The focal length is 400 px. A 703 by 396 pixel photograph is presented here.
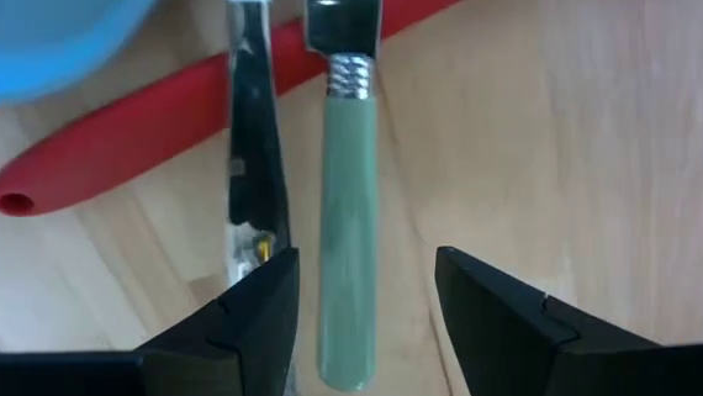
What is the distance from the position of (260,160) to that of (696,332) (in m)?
0.161

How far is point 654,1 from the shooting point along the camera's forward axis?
105mm

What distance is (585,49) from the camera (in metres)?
0.110

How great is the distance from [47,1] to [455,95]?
0.360 feet

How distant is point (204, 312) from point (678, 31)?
0.134 meters

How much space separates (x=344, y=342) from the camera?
115 millimetres

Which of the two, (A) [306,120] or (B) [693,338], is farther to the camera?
(B) [693,338]

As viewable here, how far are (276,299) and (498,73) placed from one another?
0.086m

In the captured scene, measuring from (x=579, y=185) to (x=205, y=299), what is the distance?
13.5 cm

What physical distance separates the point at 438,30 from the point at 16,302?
7.33 inches

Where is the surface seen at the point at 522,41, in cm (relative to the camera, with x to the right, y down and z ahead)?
(4.6, -4.2, 11.0)

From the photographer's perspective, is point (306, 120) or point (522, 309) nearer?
point (522, 309)

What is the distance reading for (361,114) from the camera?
0.100 metres

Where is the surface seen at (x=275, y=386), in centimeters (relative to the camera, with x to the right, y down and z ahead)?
(-1.5, 3.8, 7.9)

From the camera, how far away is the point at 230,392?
53 millimetres

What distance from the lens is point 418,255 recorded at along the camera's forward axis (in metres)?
0.137

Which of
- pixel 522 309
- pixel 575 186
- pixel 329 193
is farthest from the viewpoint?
pixel 575 186

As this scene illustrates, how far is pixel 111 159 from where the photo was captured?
0.374 ft

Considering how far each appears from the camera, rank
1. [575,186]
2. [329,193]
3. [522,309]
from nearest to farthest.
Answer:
[522,309] < [329,193] < [575,186]

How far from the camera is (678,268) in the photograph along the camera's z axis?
0.135 m

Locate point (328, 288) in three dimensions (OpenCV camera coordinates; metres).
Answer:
(-0.006, 0.025, 0.112)

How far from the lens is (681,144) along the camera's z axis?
119mm

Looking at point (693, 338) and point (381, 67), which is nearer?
point (381, 67)
